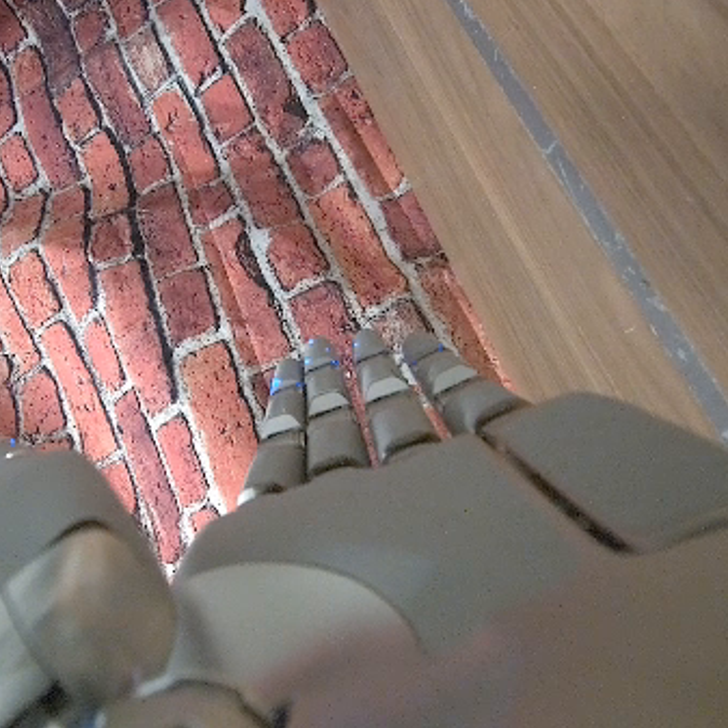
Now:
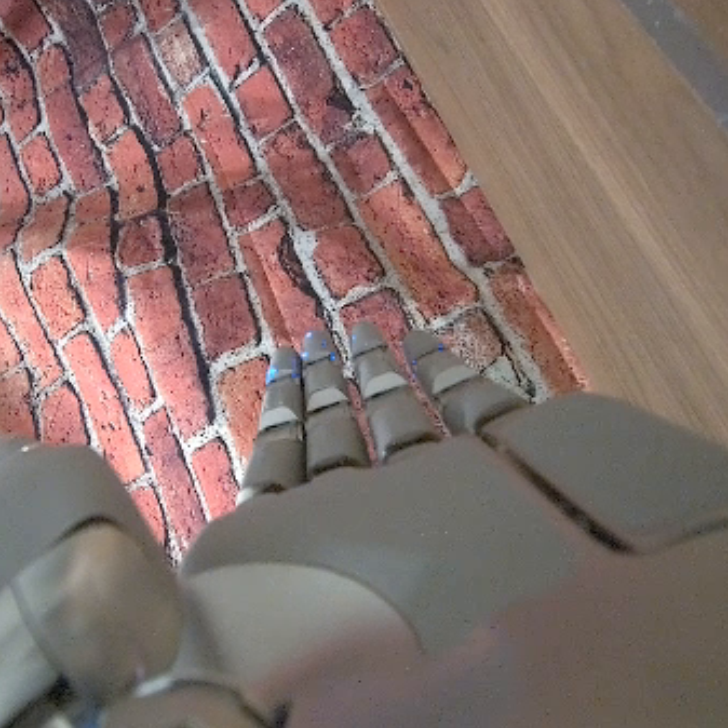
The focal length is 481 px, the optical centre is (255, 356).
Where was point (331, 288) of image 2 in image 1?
[282, 280]
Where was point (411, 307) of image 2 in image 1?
[350, 298]
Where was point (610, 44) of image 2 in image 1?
[478, 86]
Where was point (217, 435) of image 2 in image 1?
[179, 412]
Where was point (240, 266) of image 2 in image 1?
[202, 261]
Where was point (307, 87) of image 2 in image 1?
[266, 95]
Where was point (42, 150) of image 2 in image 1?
[18, 149]
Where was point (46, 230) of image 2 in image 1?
[23, 226]
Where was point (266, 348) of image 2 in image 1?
[224, 335]
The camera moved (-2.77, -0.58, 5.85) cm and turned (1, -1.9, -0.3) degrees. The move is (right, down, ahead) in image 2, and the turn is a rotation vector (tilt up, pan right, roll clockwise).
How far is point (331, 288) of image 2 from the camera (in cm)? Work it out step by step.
In image 1: (282, 280)
Lens distortion: small
Without the rotation = (282, 280) rotated by (-1, 1.9, 0.3) degrees = (298, 289)
Disparity in x = 298 - 331 = -33 px
Pixels from centre = 298 - 255 = 43 px
Depth = (focal length * move right - pixels from centre * move ahead) / disparity = (481 * (-2.77) - 43 * 5.85) / (-33) = (-1332.37 - 251.55) / (-33) = -1583.92 / (-33) = 48.0 cm
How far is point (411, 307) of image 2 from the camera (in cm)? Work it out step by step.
In image 1: (350, 298)
Lens distortion: small
Without the rotation = (350, 298) rotated by (-1, 1.9, 0.3) degrees = (367, 307)
Disparity in x = 367 - 411 = -44 px
Pixels from centre = 367 - 255 = 112 px
Depth = (focal length * move right - pixels from centre * move ahead) / disparity = (481 * (-2.77) - 112 * 5.85) / (-44) = (-1332.37 - 655.2) / (-44) = -1987.57 / (-44) = 45.2 cm
